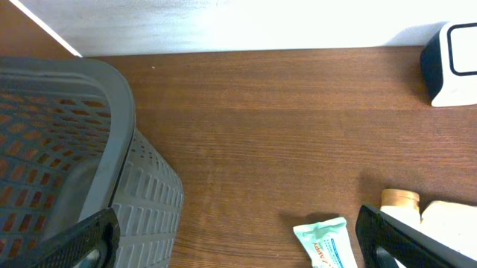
Input: How far away along the pointing direction is the grey basket located at column 75, row 147 from the gripper fingertips in cm?
Output: Around 30.7 centimetres.
Input: What's the along-axis gap between the gripper tips and the green wipes pack located at column 323, row 237 in cm?
Output: Around 18.4 centimetres.
Input: What vertical jog, in the gripper's own frame, puts the fingertips in line with the green wipes pack located at column 323, row 237 in cm?
Output: 22.4 centimetres down.
Input: how far is the grey basket located at column 75, row 147 off the gripper centerline, left or right in cm?
Output: 29.6 centimetres to the left.
